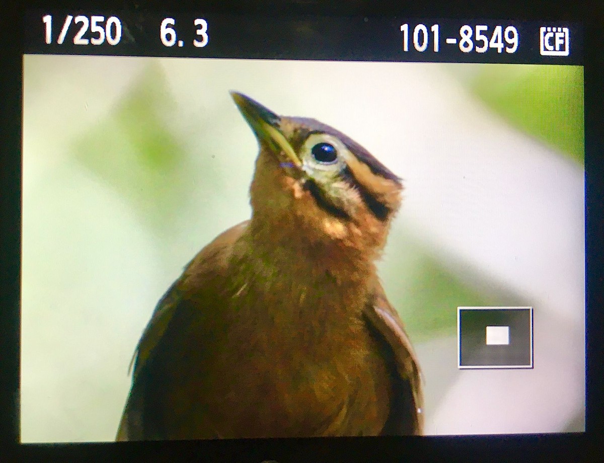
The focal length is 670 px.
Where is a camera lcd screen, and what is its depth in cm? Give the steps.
Pixel: (202, 174)
Opposite edges: (24, 238), (582, 221)
Size in the image = sqrt((582 - 24)**2 + (238 - 221)**2) = 558 px
Real size ~ 6.2 cm
Distance from the camera = focal length * real size / size in the image = 670 * 6.2 / 558 = 7.4 cm
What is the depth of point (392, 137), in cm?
7.5
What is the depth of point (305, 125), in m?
0.074
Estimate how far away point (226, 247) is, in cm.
7.4
